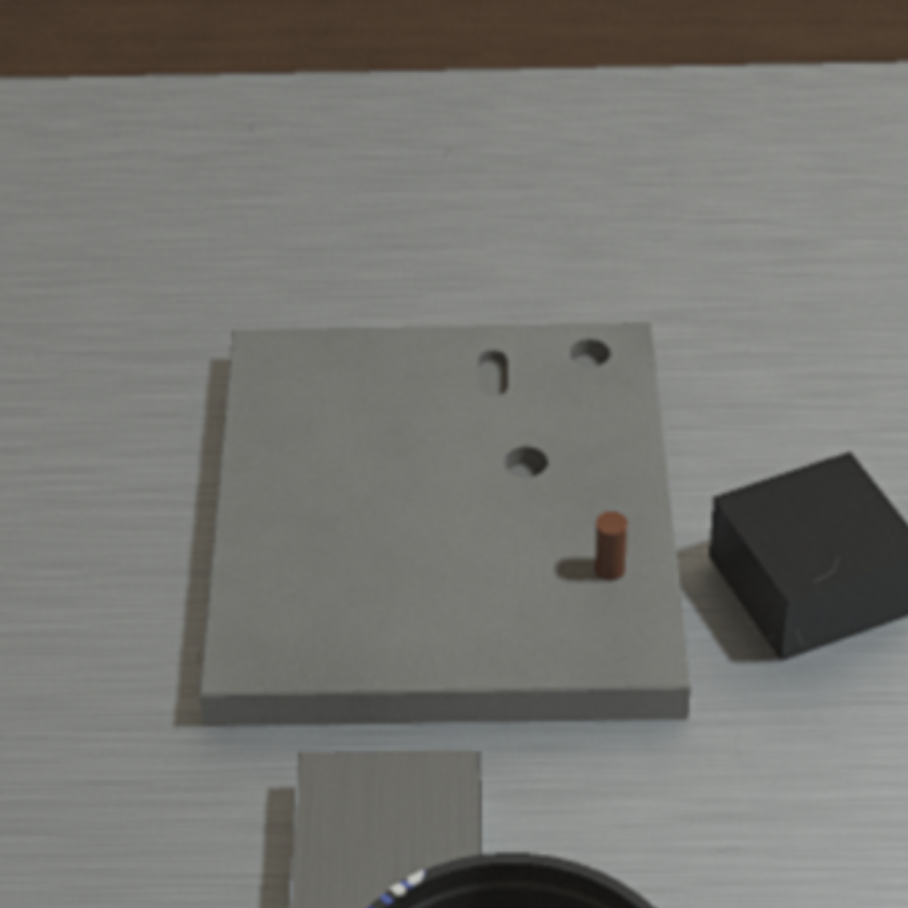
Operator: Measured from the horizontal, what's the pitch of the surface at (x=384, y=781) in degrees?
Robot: 0
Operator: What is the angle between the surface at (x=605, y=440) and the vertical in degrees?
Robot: 90
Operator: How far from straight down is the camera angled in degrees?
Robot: 45
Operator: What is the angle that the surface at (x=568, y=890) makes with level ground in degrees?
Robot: 90
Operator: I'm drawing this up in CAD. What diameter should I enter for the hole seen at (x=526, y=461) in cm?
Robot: 1
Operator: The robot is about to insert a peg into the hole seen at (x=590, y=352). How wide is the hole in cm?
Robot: 1
